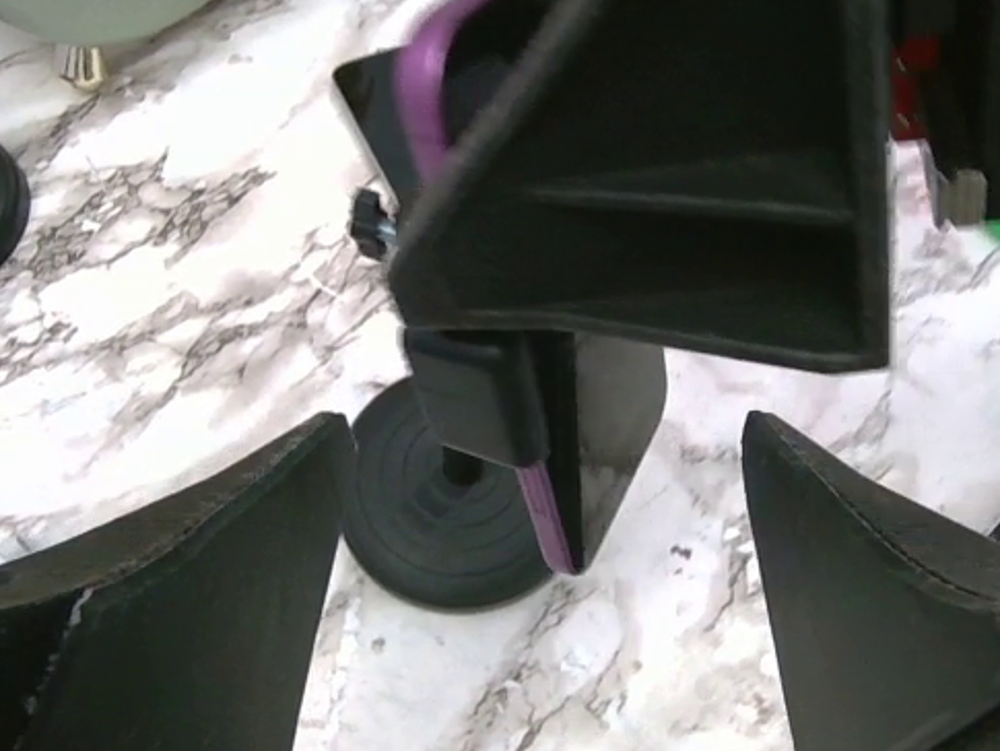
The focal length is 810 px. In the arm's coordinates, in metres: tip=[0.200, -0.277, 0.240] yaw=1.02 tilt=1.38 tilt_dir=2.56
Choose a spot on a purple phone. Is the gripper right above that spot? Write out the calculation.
Purple phone: at (469, 42)
Spot straight below the gripper: (539, 461)
Offset right in the image ≈ -0.018 m
Offset up in the image ≈ 0.044 m
Image right, in the arm's axes = (cos(yaw), sin(yaw)) = (cos(1.02), sin(1.02)) = (0.523, 0.852)
Image up, in the arm's axes = (-sin(yaw), cos(yaw)) = (-0.852, 0.523)
Move = offset right · image right + offset up · image up = -0.018 · (0.523, 0.852) + 0.044 · (-0.852, 0.523) = (-0.047, 0.008) m
Goal = tip + move = (0.200, -0.277) + (-0.047, 0.008) = (0.153, -0.269) m
Distance to move = √((-0.047)² + 0.008²) = 0.048 m
Lined up (within 0.02 m)? 0.048 ≥ 0.02, so no
